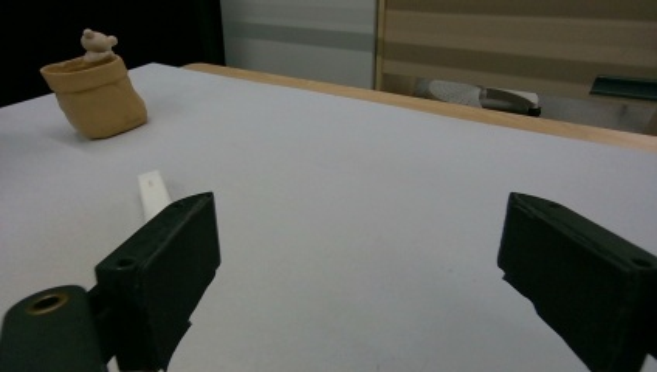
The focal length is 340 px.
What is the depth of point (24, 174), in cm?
32.4
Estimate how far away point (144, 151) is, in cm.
35.6
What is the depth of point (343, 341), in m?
0.175
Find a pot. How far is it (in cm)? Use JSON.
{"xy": [95, 95], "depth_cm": 35.6}
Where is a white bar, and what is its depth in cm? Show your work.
Position in the image: (154, 191)
Edge pixels: (141, 198), (167, 193)
Span in pixels = sqrt((167 - 141)^2 + (198 - 193)^2) = 26 px
Real span ≈ 1.9 cm
Depth = focal length * real span / span in pixels = 340 * 1.9 / 26 = 24.8 cm
